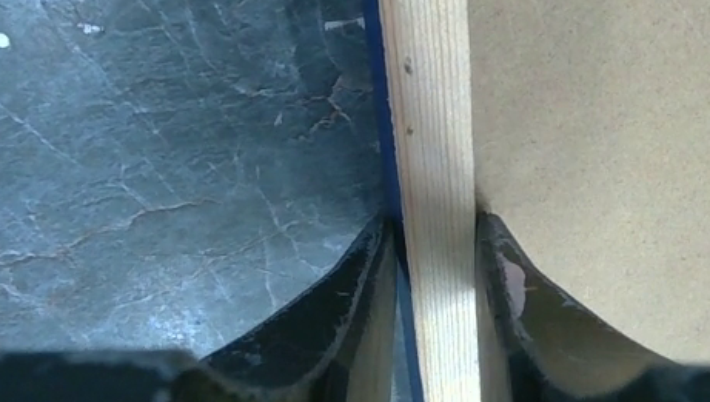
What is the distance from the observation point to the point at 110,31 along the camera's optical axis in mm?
117

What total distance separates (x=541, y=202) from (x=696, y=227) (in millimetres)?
52

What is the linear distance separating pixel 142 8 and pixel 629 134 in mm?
106

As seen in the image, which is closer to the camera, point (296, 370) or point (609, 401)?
point (609, 401)

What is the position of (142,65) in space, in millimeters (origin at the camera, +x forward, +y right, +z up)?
(122, -37, 24)

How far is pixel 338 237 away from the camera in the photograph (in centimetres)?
15.4

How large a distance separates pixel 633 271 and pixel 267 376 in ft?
0.45

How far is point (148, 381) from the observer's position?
0.118 ft

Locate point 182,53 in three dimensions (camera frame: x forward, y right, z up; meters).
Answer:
(0.121, -0.030, 0.026)

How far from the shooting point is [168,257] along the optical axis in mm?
148

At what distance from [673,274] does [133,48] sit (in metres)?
0.15

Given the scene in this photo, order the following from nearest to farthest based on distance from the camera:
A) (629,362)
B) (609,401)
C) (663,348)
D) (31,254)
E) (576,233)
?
(609,401) → (629,362) → (31,254) → (576,233) → (663,348)

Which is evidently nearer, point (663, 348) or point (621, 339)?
point (621, 339)

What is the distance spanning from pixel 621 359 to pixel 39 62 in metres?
0.10

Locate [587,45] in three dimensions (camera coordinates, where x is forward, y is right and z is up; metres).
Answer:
(0.132, 0.048, 0.032)

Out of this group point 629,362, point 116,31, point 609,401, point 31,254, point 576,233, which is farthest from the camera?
point 576,233

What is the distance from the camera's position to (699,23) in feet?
0.44

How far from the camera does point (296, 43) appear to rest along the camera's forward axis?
0.12 metres

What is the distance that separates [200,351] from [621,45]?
0.12 m

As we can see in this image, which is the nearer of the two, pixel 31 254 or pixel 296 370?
pixel 296 370

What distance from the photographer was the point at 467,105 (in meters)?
0.13

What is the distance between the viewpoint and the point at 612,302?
182 millimetres

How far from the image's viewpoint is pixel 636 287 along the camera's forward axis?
7.10 inches
